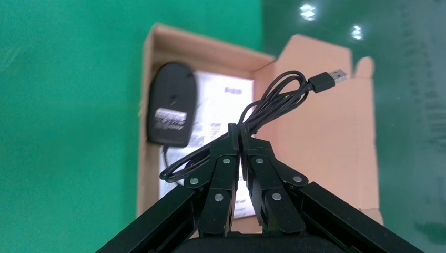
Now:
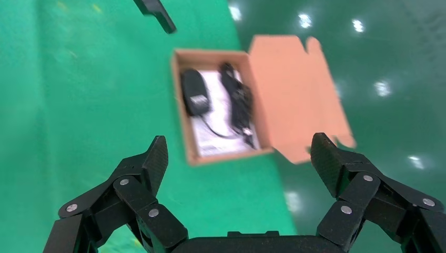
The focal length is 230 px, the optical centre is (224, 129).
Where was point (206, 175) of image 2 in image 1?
hidden
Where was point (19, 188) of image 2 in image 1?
out of view
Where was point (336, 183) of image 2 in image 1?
on the gripper
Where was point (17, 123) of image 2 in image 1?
out of view
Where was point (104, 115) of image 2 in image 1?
out of view
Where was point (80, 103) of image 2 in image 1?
out of view
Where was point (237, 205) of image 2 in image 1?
out of view
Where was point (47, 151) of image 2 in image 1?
out of view
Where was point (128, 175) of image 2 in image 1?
on the gripper
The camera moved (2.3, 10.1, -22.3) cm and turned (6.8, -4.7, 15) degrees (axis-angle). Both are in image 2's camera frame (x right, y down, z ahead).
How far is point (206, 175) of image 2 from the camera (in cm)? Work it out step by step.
Match in image 1: hidden, so can't triangulate
Depth ≈ 47.3 cm
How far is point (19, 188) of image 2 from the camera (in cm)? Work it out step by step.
Match in image 1: out of view, so can't triangulate
Depth ≈ 35.3 cm
